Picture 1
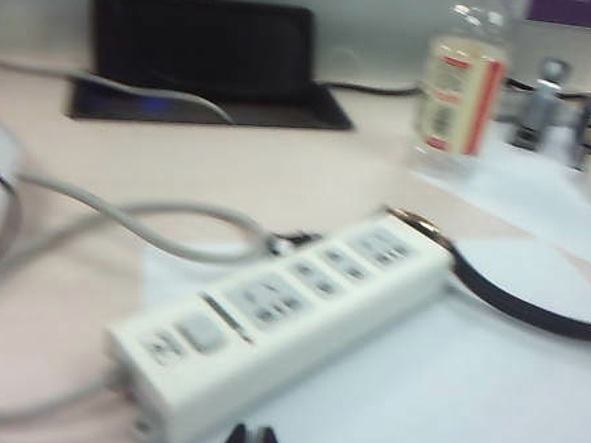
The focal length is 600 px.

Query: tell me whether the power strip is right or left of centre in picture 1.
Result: left
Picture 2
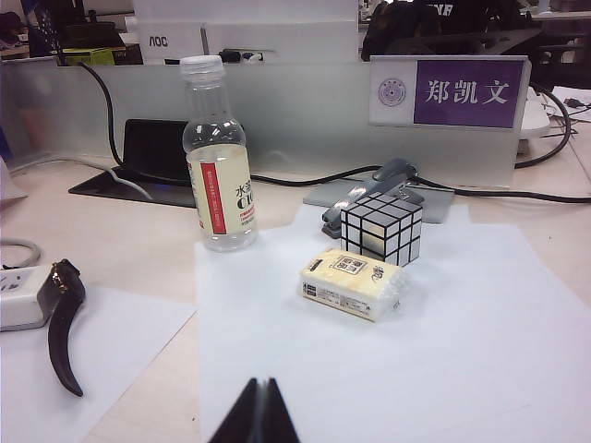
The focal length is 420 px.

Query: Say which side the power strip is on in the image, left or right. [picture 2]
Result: left
